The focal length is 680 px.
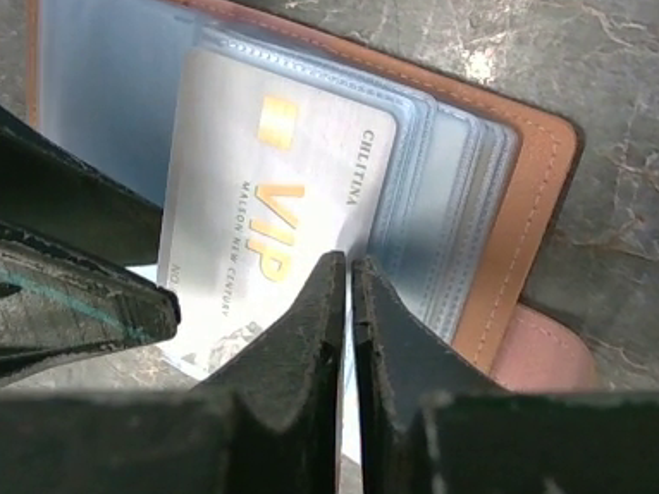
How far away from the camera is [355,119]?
5.68 inches

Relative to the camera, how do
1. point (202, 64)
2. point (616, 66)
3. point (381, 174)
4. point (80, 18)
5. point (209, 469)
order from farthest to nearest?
point (80, 18), point (202, 64), point (381, 174), point (616, 66), point (209, 469)

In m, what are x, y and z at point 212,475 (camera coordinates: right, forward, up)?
(-0.006, 0.034, -0.011)

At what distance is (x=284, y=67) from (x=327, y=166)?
2.5 cm

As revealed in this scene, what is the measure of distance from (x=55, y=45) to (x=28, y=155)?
0.054 m

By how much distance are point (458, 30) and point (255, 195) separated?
0.063 meters

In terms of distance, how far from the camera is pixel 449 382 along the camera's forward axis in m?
0.081

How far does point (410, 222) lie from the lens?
14.6cm

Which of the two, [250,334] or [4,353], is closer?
[4,353]

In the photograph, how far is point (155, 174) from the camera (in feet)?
0.621

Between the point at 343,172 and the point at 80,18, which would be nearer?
the point at 343,172

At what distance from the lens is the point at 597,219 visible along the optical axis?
13.1 centimetres

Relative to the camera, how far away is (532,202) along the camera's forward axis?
0.135 m

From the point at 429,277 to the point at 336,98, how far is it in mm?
44

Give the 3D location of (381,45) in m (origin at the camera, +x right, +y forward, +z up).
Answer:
(0.011, 0.145, 0.044)

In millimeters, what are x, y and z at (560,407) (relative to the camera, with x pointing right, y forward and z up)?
(12, 34, -8)

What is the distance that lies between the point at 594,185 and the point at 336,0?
69 millimetres

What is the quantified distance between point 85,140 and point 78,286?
7.0 cm

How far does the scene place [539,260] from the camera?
14.1 centimetres

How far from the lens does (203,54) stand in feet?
0.544

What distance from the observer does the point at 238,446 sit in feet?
0.126

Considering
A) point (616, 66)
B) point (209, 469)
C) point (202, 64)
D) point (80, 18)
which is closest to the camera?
point (209, 469)

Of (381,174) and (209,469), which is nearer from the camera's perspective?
(209,469)
